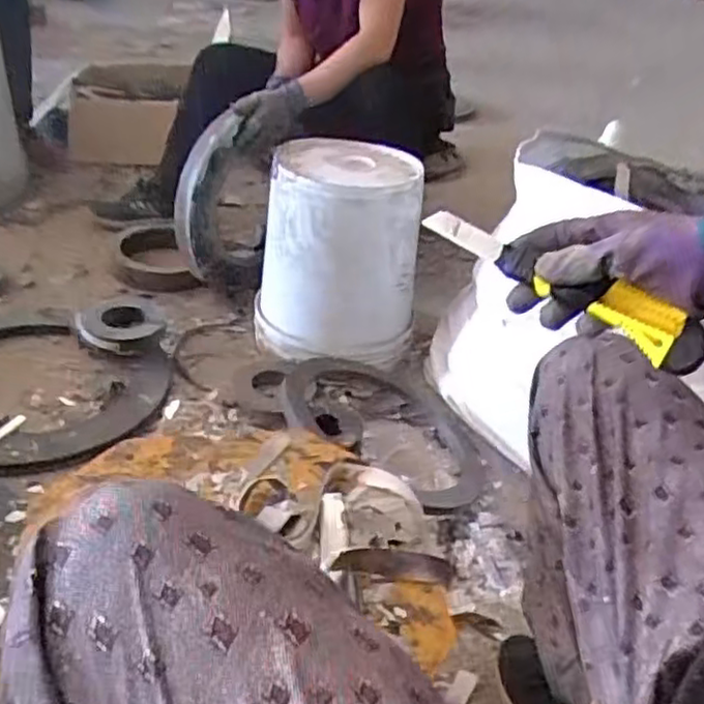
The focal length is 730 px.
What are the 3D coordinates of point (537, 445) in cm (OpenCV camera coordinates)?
(17.7, 8.9, 69.5)

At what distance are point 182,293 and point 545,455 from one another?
1044 millimetres

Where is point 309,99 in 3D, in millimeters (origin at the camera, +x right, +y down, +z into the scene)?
(-84, -493, 1426)

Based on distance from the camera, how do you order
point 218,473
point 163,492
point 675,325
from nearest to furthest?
point 163,492 < point 675,325 < point 218,473

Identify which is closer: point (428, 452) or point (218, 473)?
point (218, 473)

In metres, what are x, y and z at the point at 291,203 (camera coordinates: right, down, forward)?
(-0.099, -0.244, 1.197)

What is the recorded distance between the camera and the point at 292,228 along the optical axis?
120.9 centimetres

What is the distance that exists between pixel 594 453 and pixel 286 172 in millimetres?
783

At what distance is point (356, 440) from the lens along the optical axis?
1.081 metres

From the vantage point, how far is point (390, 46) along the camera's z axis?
142.0 centimetres

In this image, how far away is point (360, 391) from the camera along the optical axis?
1314 mm

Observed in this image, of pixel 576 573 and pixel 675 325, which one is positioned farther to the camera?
pixel 576 573

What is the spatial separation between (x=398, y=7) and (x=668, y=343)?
1.128 metres

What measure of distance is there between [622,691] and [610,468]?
166 mm

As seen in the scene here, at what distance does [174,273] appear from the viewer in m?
1.604

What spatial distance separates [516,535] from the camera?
1.086 m

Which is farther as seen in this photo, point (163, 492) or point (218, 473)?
point (218, 473)

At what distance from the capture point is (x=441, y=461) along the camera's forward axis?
121.3cm

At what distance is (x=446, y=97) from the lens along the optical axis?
6.174 ft

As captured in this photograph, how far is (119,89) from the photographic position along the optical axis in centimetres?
260.5

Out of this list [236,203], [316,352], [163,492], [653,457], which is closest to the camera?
[163,492]

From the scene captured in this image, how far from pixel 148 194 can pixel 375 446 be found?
3.055 ft

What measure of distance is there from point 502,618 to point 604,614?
1.433ft
